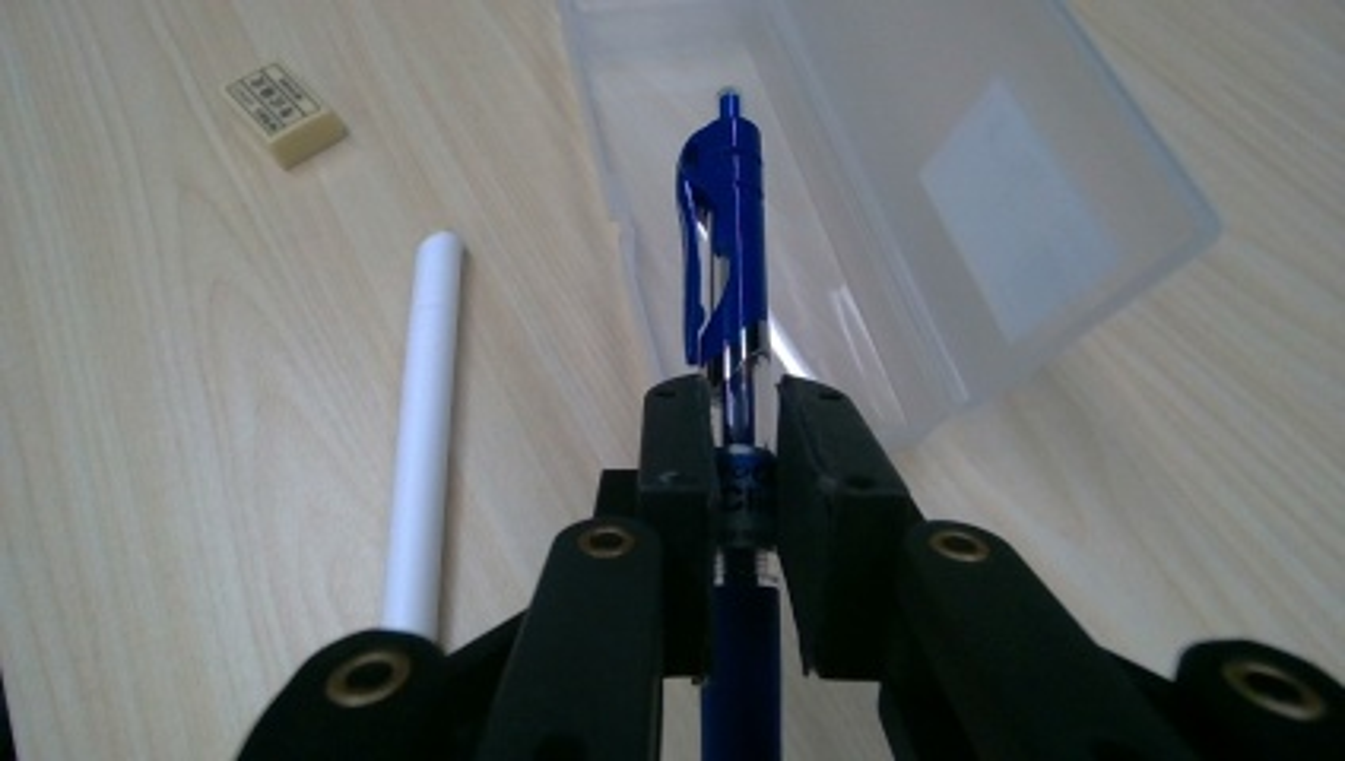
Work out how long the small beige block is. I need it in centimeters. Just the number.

3.2

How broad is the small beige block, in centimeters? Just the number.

2.1

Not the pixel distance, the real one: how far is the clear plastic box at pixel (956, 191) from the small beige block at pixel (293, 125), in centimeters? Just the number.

19.6

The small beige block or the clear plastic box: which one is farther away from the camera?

small beige block

